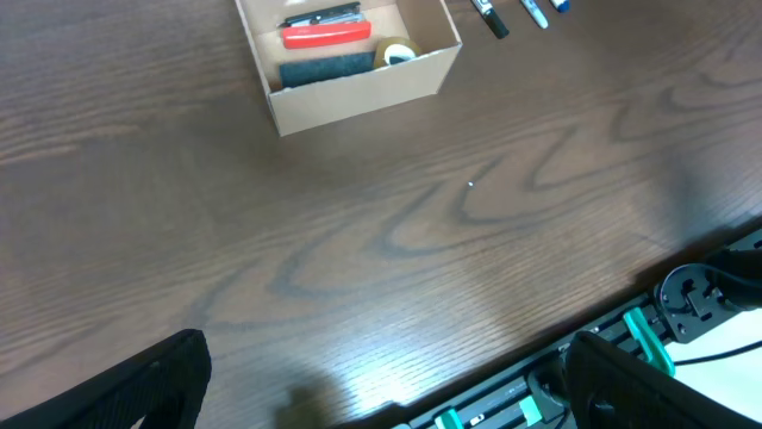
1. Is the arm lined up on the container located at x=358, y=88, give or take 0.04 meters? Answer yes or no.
yes
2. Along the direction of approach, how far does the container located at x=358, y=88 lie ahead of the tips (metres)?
Approximately 0.322 meters.
